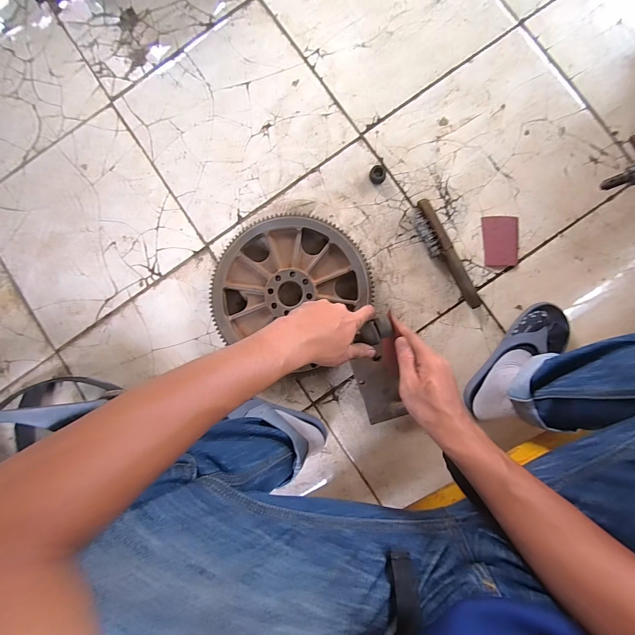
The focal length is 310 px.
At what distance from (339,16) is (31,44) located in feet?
2.258

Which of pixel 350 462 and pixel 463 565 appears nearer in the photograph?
pixel 463 565

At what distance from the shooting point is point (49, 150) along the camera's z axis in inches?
27.29

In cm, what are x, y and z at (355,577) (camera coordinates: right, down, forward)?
(3.6, 24.3, 29.2)

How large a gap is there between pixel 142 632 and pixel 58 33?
1070 mm

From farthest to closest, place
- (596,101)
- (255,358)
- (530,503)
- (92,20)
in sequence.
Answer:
(92,20)
(596,101)
(530,503)
(255,358)

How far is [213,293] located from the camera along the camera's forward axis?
622 millimetres

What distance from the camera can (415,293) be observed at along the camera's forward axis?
25.16 inches

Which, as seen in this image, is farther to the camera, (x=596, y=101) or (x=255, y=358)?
(x=596, y=101)

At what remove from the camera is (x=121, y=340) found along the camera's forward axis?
669 millimetres

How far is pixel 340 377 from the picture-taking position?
2.084 ft

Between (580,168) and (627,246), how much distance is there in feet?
0.591

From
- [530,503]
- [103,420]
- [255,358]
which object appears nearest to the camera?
[103,420]

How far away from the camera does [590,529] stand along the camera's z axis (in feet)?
0.903

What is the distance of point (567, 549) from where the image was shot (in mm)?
271

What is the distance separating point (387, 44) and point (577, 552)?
0.863 meters

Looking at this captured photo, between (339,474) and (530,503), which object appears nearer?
(530,503)

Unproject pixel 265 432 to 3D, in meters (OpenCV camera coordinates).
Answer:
(-0.072, 0.161, 0.437)

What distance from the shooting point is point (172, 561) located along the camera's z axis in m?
0.210

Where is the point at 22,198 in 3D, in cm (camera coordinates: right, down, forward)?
(-65.7, -26.6, 69.5)

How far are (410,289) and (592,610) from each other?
0.488m

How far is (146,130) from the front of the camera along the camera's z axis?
2.248 feet

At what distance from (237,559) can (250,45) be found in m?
0.885
